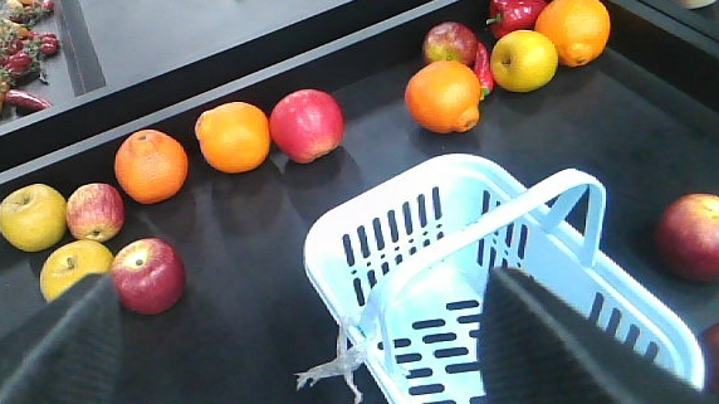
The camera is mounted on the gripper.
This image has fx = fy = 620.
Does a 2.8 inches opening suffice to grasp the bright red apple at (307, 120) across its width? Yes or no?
no
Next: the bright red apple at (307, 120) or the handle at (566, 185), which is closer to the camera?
the handle
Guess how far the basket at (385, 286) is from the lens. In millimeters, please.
roughly 389 millimeters
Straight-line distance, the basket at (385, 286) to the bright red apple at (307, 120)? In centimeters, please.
roughly 39.4 centimeters
